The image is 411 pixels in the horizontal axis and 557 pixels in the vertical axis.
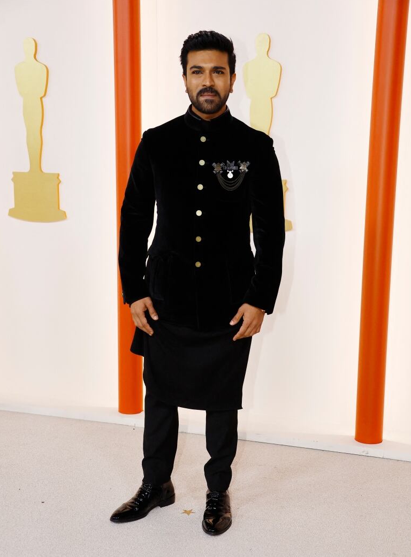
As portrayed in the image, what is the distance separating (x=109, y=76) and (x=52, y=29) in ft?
1.17

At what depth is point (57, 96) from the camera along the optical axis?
8.49 ft

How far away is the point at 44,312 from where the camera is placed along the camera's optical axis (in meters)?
2.79

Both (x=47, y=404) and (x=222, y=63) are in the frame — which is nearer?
(x=222, y=63)

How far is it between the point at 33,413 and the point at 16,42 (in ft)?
5.94

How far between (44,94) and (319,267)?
1.54 m

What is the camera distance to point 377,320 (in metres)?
2.27

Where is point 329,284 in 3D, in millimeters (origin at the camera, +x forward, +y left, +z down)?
(2436, -562, 27)

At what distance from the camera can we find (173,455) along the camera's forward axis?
1857 mm

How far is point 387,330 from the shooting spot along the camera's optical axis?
2.31 metres

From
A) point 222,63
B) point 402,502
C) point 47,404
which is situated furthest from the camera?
point 47,404

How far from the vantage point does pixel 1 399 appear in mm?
2815

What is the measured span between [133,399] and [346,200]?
1352 millimetres

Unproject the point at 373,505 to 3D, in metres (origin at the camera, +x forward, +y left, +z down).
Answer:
(1.91, -0.60, 0.81)

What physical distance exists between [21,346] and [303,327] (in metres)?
1.48

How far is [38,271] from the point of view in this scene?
109 inches

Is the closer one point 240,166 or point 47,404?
point 240,166

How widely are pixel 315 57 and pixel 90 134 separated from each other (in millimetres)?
1089

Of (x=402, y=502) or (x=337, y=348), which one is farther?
(x=337, y=348)

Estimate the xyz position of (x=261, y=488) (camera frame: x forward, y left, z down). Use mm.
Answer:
(2027, -212, 791)

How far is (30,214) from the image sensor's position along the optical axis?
271cm

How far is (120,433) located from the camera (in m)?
2.49

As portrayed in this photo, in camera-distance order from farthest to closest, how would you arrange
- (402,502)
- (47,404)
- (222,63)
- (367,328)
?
1. (47,404)
2. (367,328)
3. (402,502)
4. (222,63)
